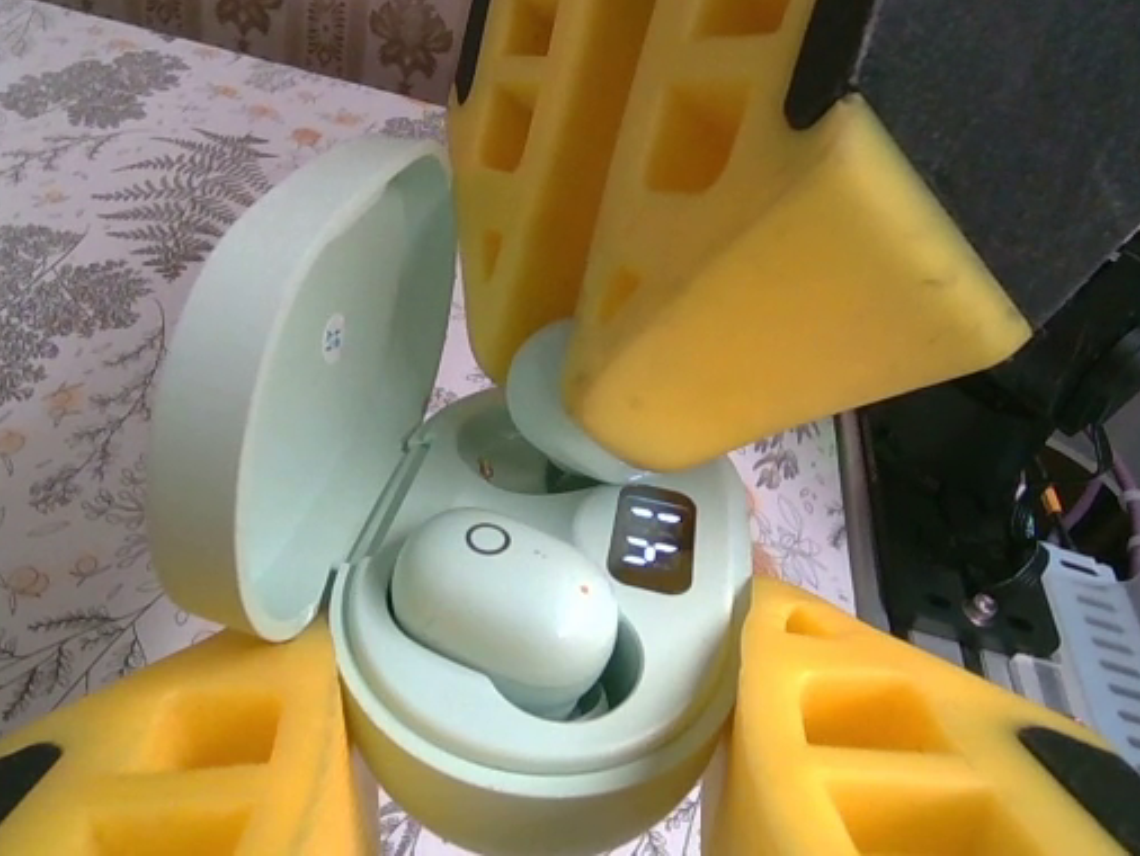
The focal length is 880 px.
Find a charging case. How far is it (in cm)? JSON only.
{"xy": [298, 462], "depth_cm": 7.7}
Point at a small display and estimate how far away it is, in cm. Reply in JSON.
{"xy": [654, 530], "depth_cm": 9.0}
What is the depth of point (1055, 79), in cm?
7.0
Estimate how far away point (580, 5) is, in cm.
9.1
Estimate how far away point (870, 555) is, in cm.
38.9
